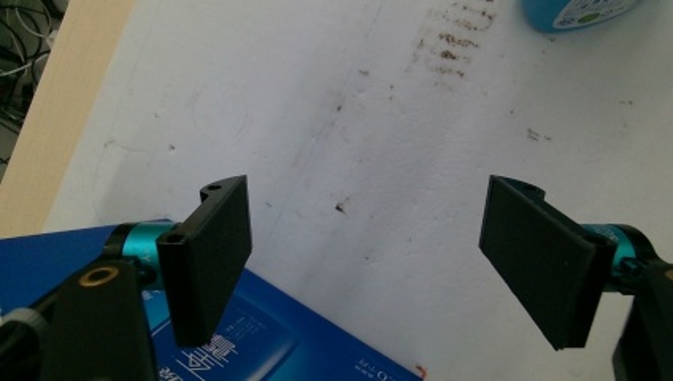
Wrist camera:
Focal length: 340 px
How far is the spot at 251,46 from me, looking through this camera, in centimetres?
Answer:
Around 27.5 centimetres
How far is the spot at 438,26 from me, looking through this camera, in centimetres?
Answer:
Around 24.5 centimetres
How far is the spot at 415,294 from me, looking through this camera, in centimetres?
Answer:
Around 25.1 centimetres
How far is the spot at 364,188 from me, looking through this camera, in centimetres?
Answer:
Around 25.8 centimetres
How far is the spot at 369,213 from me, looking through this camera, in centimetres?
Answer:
Around 25.8 centimetres
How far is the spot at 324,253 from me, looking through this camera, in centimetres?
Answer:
Around 26.5 centimetres
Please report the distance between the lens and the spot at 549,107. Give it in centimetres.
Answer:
Around 23.1 centimetres
